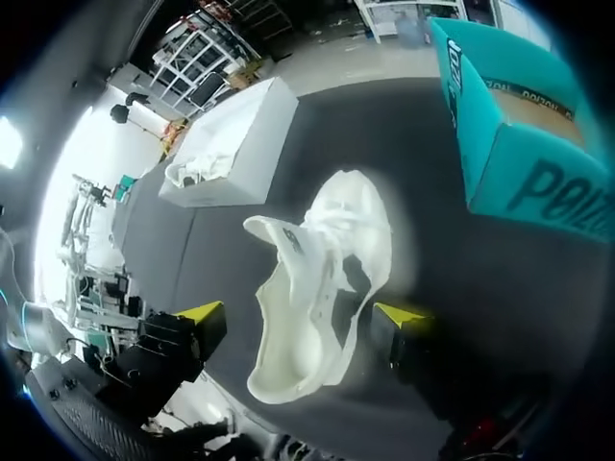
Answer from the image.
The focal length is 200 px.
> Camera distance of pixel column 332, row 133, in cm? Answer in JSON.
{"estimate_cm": 34.4}
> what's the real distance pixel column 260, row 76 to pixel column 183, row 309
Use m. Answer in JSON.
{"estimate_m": 3.306}
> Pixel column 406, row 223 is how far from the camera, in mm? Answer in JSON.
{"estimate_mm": 235}
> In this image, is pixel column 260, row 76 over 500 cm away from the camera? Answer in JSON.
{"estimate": false}
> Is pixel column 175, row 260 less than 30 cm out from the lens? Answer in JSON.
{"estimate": false}
